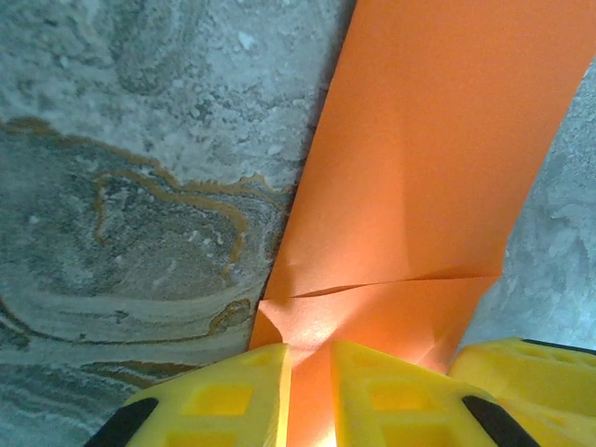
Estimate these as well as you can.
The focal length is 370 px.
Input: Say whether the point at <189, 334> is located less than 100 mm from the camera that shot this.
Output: yes
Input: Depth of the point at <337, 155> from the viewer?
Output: 76 mm
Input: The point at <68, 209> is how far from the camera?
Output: 54 mm
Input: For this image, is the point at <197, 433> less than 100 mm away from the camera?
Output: yes
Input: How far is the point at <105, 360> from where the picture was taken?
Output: 67 mm
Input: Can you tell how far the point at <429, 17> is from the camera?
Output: 75 mm
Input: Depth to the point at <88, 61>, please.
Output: 49 mm
